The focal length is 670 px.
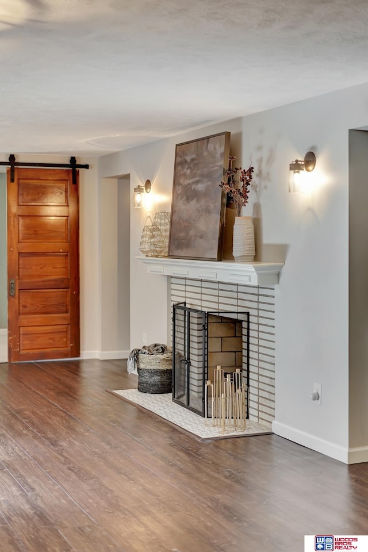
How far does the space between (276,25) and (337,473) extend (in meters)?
2.54

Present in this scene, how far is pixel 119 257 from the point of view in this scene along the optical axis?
806cm

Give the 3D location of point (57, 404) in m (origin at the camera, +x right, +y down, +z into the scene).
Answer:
(-1.08, 1.09, 5.72)

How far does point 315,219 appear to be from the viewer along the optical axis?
4.40 meters

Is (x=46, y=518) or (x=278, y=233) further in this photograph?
(x=278, y=233)

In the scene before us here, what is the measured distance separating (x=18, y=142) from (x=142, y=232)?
1570 mm

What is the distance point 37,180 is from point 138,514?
5201mm

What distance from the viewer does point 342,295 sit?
418cm

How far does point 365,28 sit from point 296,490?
237 centimetres

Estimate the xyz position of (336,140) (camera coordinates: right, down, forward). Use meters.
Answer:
(0.95, -0.85, 4.21)

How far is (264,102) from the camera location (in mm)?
4559

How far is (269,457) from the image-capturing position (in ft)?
14.0

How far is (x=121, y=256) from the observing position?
8.07m

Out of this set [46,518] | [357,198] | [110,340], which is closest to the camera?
[46,518]

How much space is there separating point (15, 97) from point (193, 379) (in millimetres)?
2524

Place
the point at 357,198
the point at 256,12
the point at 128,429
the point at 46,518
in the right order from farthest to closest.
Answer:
the point at 128,429 > the point at 357,198 > the point at 46,518 > the point at 256,12

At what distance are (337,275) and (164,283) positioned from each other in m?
2.55

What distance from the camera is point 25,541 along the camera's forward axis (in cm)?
301

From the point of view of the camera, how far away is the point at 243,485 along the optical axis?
12.3 feet

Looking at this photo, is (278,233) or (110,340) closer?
(278,233)

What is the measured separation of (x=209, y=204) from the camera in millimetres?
5367

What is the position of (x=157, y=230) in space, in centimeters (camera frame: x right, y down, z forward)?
(-25, -43, 627)

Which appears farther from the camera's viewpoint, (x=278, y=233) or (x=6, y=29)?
(x=278, y=233)
